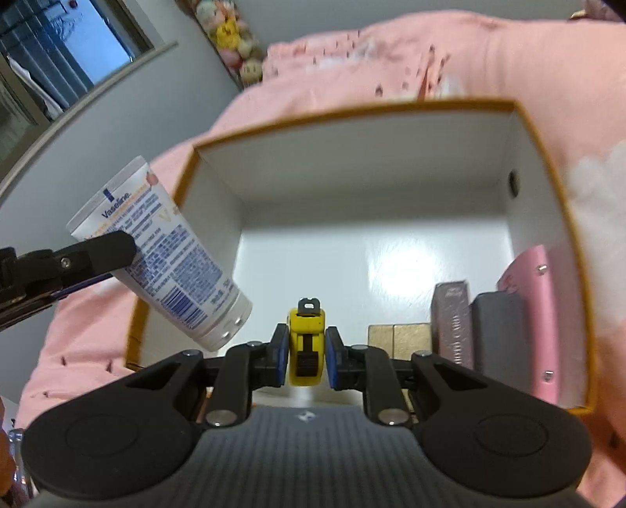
(1) What's the range from the camera to the yellow tape measure at (306, 339) in cm? Round it. Return JSON.
Solution: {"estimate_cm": 13}
(2) depth from camera for the gold box at (399, 339)
I need it in cm. Round it. Return JSON.
Solution: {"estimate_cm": 18}
(3) Say whether the pink case at (535, 312) is located less than 5.7 cm from the camera that shot this. Return JSON.
Solution: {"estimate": false}
(4) Estimate depth: the grey box at (498, 336). I need it in cm. Round it. Return JSON.
Solution: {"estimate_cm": 14}
(5) How much more depth does the surface at (334, 63) have than the mauve box at (452, 321) in cm? Round it. Return JSON.
Solution: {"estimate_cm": 42}
